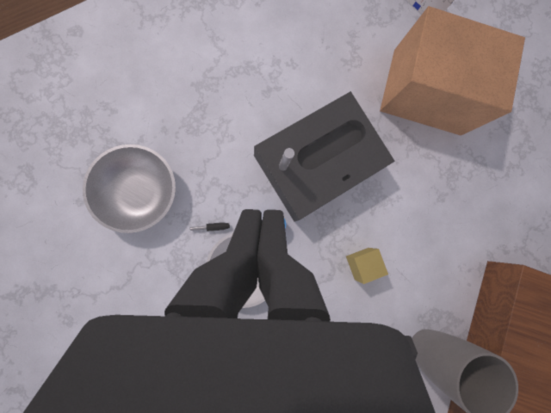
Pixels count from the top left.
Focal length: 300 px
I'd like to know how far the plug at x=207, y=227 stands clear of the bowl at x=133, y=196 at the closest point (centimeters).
3.0
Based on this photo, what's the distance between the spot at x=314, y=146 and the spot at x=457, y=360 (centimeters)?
24.0
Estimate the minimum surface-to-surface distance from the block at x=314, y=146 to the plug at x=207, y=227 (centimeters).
6.3
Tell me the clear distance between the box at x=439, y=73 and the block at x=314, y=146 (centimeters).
3.9
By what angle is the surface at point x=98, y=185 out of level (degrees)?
52
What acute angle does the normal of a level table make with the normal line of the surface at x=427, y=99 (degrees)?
90
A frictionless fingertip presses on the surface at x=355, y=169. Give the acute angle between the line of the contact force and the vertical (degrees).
0
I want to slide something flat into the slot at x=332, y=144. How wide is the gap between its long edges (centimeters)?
2.5
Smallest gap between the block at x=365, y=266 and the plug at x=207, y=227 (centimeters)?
13.6
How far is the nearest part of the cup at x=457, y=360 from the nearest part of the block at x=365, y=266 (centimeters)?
7.7
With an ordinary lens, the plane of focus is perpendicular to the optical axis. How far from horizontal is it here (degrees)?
7
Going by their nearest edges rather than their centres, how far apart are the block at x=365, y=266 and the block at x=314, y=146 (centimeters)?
6.4
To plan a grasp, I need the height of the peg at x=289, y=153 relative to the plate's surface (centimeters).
5.1
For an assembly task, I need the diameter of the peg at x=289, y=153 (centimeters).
0.9
